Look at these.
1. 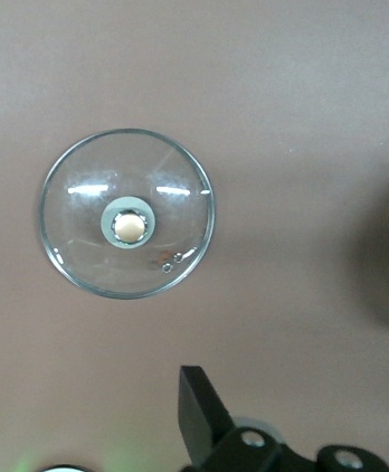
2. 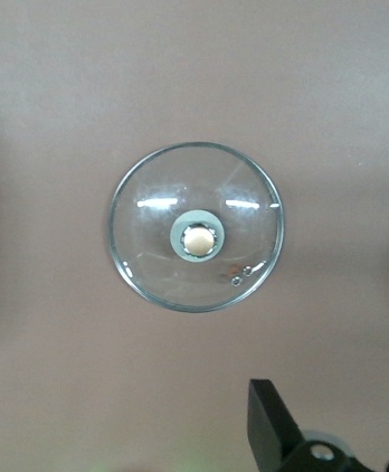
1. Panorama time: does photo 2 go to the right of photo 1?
No
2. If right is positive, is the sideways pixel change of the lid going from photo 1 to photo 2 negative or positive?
Positive
